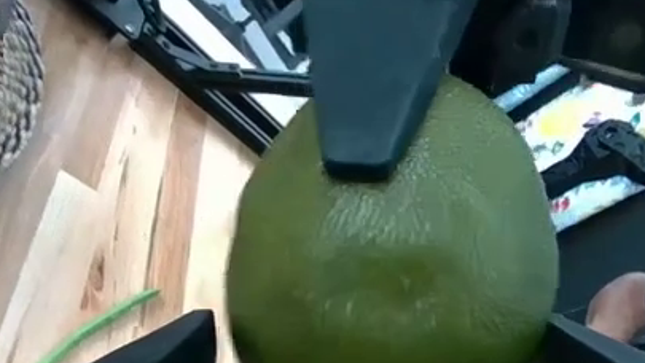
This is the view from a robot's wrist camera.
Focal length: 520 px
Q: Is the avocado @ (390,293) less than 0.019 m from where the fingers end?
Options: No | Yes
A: No
